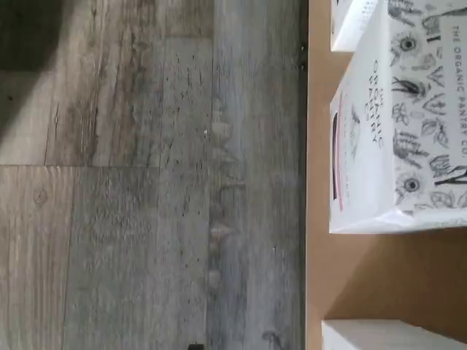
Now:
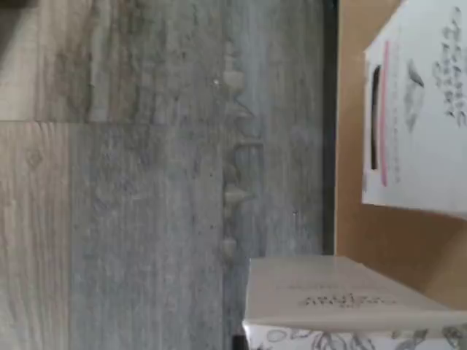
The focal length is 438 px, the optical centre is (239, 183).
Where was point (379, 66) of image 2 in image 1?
[336, 113]
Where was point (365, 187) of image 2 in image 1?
[330, 218]
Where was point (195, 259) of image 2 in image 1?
[182, 290]
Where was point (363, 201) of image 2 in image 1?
[330, 231]
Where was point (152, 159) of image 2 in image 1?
[146, 198]
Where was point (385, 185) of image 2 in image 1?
[342, 210]
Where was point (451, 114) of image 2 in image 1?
[375, 140]
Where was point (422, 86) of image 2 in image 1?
[359, 123]
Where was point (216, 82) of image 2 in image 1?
[205, 131]
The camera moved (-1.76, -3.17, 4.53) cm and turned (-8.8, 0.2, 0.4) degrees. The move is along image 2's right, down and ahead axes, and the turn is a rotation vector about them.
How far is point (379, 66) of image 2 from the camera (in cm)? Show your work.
Same point in image 1: (336, 113)
Lens distortion: small
Without the rotation = (336, 113) rotated by (8.8, -0.2, -0.4) degrees = (337, 41)
Shift in x = 337 − 379 = -42 px
Pixels from centre = 337 − 239 = 98 px
Depth = (focal length × move right − pixels from centre × move ahead) / shift = (438 × (-1.76) − 98 × 4.53) / (-42) = (-770.88 − 443.94) / (-42) = -1214.82 / (-42) = 28.9 cm
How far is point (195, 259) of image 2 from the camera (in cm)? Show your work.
Same point in image 1: (182, 290)
Lens distortion: small
Without the rotation = (182, 290) rotated by (8.8, -0.2, -0.4) degrees = (182, 221)
Shift in y = 221 − 259 = -38 px
Pixels from centre = 221 − 183 = 38 px
Depth = (focal length × move down − pixels from centre × move ahead) / shift = (438 × (-3.17) − 38 × 4.53) / (-38) = (-1388.46 − 172.14) / (-38) = -1560.6 / (-38) = 41.1 cm
